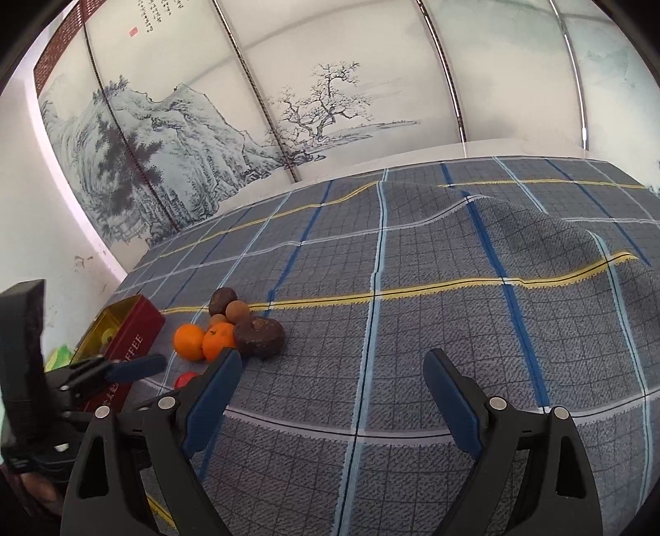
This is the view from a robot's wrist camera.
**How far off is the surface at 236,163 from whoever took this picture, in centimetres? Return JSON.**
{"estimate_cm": 67.0}

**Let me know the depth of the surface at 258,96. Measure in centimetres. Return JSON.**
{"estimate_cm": 53.9}

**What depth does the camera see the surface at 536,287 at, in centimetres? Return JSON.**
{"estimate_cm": 14.6}

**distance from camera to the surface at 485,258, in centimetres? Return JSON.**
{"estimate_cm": 18.9}

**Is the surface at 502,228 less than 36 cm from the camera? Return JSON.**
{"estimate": true}

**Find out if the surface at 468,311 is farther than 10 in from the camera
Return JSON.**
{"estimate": false}

